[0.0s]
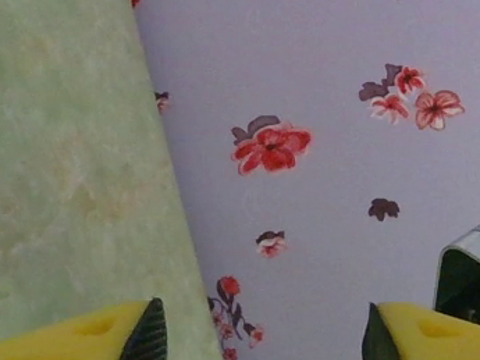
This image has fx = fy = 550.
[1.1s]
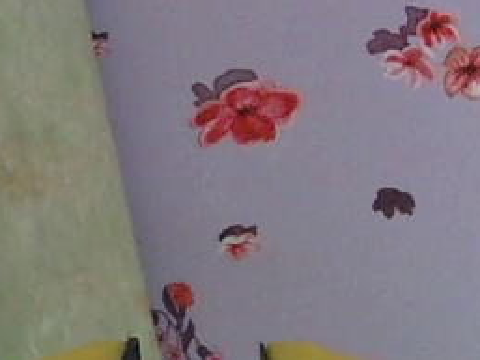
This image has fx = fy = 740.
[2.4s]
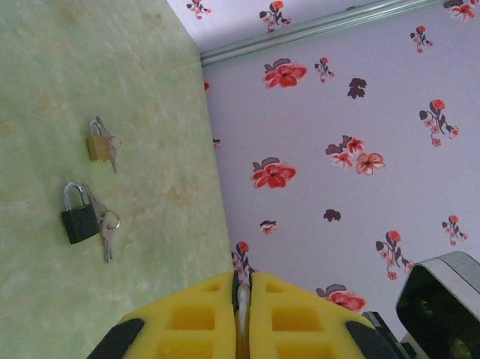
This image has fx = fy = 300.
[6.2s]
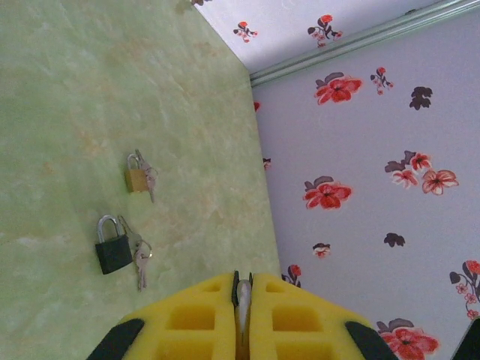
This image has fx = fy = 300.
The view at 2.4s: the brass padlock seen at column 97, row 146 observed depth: 29.5 cm
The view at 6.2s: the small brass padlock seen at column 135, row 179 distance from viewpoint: 31.5 cm
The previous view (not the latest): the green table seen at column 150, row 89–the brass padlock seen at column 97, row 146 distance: 19.5 cm
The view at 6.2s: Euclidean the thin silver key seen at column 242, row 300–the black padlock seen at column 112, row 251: 22.3 cm
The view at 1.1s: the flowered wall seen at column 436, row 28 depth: 77.2 cm
